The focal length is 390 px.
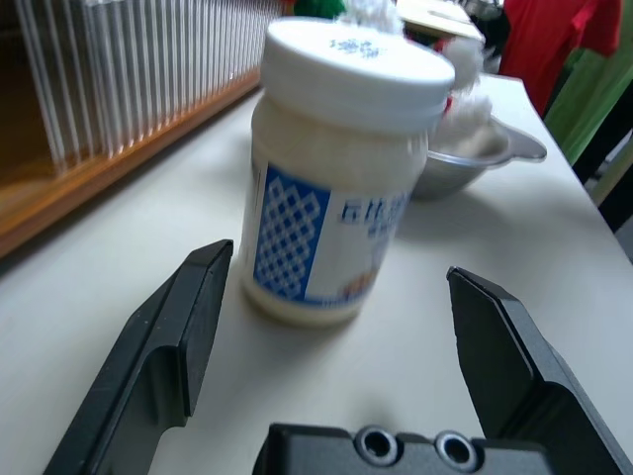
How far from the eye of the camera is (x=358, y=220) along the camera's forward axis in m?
0.128

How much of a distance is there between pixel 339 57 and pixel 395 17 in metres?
0.149

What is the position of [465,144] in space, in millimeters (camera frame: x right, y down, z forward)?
(93, -59, 244)

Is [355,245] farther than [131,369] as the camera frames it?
Yes

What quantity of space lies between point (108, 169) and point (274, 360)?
0.123 meters

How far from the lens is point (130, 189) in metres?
0.206

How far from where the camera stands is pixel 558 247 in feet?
0.809

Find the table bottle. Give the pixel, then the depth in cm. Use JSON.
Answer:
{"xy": [340, 178], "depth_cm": 11.7}

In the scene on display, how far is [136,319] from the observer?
0.073 m

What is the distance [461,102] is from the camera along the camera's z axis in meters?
0.227

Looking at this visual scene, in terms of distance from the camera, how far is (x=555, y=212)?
28.2 cm

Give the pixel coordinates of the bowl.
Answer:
[476,159]

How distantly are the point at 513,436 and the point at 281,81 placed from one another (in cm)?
10.3

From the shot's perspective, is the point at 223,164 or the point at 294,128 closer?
the point at 294,128

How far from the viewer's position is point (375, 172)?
118mm

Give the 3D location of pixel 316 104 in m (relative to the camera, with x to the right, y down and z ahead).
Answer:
(0.000, -0.037, 0.107)

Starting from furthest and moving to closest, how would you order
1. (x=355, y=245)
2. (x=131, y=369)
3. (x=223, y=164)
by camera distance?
1. (x=223, y=164)
2. (x=355, y=245)
3. (x=131, y=369)

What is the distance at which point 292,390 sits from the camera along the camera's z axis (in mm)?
140

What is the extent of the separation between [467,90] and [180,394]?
22.4 centimetres
